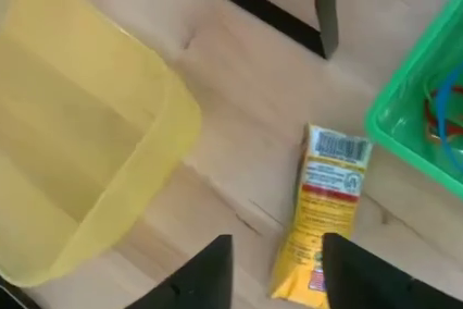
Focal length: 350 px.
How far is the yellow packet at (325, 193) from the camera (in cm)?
18.3
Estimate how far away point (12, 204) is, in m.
0.204
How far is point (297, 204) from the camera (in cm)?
18.8
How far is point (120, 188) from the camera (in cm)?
16.8
